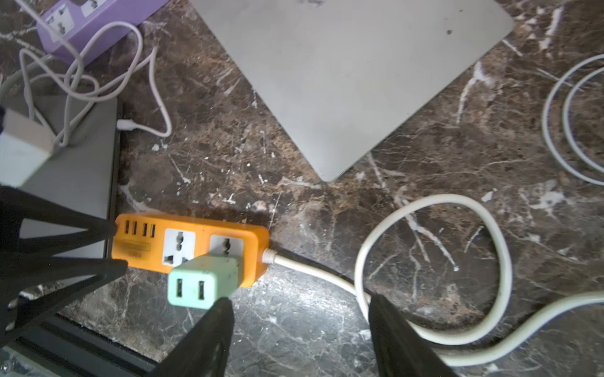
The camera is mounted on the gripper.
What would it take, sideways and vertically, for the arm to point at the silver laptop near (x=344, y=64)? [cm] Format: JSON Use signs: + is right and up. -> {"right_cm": 4.1, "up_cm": 9.5}
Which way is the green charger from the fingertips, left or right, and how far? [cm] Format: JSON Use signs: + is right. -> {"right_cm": -6.9}
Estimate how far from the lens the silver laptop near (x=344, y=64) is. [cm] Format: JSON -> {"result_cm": 20.6}
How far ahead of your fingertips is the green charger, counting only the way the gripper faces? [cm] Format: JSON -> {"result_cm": 4.5}
